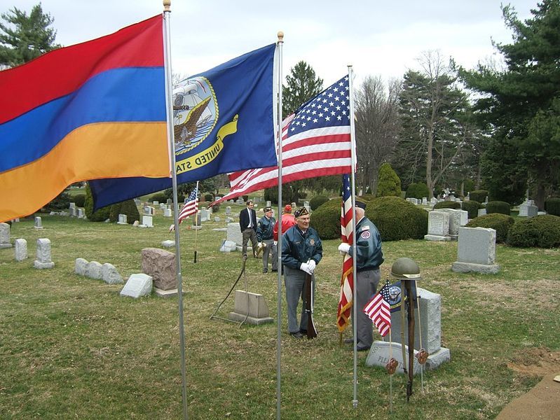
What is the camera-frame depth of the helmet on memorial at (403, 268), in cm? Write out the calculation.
Edge pixels: (391, 269), (419, 269)
True span parallel to the image plane ~ 31.8 cm
Span in pixels = 419 - 391 = 28 px
Focal length ~ 520 px
Distance from the camera = focal length * true span / span in pixels = 520 * 31.8 / 28 = 590.6 cm
